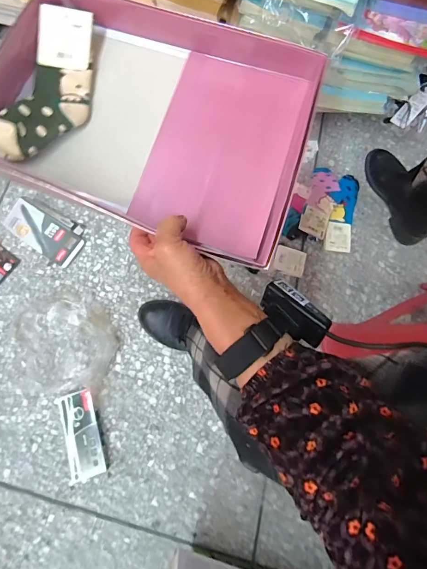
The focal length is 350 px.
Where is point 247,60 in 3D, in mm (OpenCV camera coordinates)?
(44, -293, 408)

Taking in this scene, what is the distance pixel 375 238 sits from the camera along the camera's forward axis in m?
0.922

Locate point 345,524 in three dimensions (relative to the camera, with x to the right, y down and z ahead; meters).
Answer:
(0.088, 0.154, 0.289)

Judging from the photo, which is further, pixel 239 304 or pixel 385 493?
pixel 239 304

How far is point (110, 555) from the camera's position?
2.632ft

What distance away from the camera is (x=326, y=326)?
357 mm

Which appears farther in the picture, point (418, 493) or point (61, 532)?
point (61, 532)

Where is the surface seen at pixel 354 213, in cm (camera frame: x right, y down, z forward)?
(36.3, -19.7, 91.7)

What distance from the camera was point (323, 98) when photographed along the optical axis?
75.6 centimetres

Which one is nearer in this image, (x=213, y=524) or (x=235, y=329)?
(x=235, y=329)

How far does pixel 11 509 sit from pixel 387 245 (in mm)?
1012

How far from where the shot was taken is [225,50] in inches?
15.76

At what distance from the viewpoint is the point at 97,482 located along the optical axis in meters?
0.817

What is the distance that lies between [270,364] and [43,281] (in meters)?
0.700

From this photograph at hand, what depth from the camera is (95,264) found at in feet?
2.849

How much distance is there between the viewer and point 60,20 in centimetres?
37.8

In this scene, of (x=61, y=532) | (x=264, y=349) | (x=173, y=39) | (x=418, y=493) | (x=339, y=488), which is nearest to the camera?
(x=418, y=493)

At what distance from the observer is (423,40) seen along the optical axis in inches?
24.52

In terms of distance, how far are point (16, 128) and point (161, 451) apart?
0.697m

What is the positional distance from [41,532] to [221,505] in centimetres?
35.4

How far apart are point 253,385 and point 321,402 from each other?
55 mm

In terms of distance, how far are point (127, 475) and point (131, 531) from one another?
93 millimetres

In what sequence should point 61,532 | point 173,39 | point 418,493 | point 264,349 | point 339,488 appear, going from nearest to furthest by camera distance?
point 418,493 → point 339,488 → point 264,349 → point 173,39 → point 61,532
